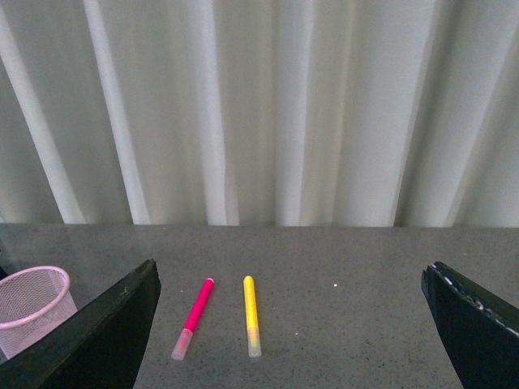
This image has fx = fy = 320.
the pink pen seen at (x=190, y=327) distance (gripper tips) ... 14.4 in
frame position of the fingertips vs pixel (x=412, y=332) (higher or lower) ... higher
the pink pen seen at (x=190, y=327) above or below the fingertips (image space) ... below
